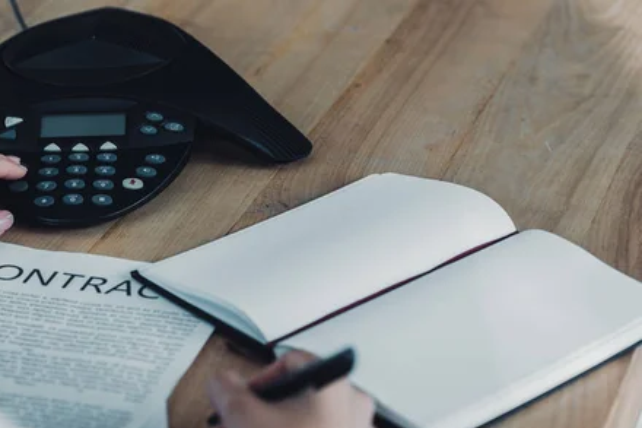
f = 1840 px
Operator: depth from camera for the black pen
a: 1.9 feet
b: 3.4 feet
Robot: b
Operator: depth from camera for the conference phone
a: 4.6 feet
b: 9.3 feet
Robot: a
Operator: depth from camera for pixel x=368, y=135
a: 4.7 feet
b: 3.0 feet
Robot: a
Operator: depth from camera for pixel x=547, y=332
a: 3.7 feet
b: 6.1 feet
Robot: a
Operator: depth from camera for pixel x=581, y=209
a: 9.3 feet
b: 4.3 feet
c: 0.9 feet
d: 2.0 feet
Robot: b
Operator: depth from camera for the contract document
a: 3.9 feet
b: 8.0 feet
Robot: a
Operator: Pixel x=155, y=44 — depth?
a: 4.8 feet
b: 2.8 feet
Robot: a
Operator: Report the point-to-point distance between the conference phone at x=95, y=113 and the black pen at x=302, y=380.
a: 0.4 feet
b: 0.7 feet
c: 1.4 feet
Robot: c
